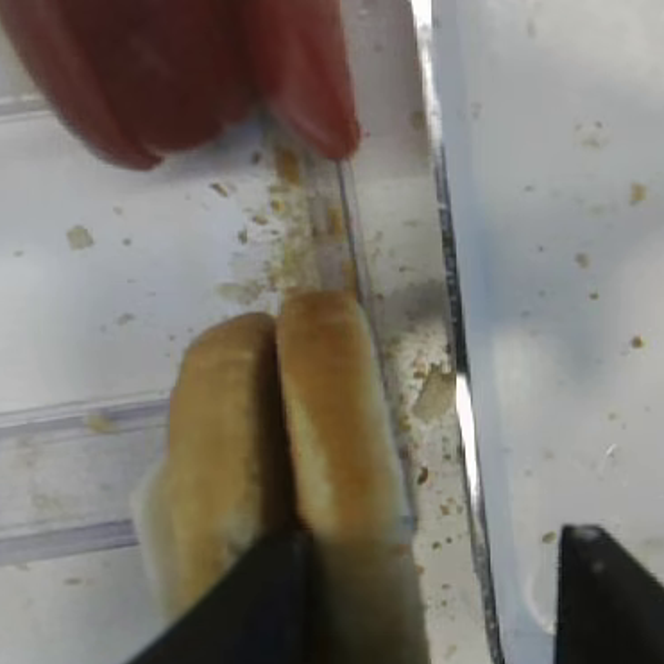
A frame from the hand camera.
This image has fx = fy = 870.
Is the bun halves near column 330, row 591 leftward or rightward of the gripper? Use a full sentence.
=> Relative to the end effector, the bun halves near column 330, row 591 falls on the left.
